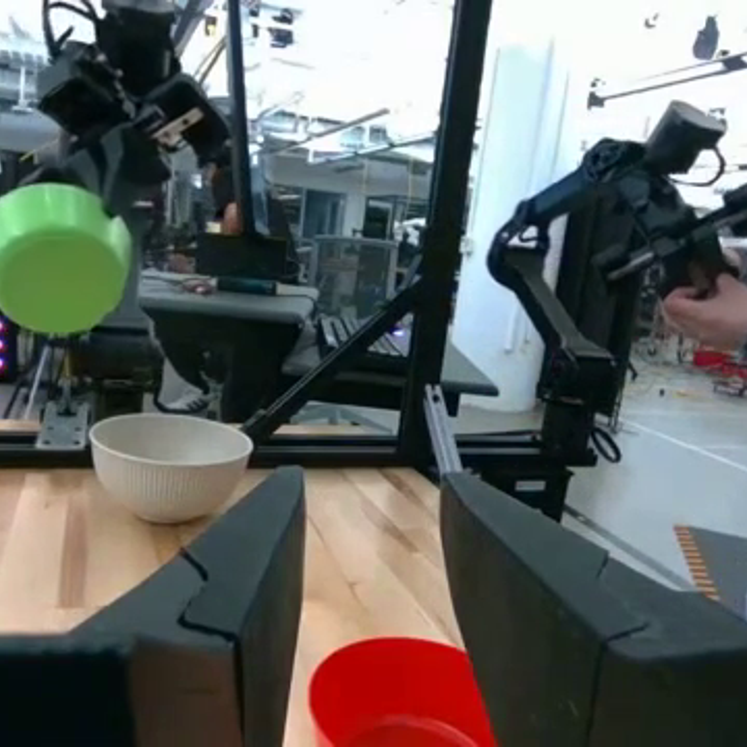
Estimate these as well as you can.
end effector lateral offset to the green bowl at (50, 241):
Left by 200 mm.
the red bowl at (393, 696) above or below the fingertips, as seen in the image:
Below.
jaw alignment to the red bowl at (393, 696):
Right by 35 mm; down by 245 mm.
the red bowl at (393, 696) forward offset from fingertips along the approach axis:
202 mm.
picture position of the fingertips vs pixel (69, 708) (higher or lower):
Higher.
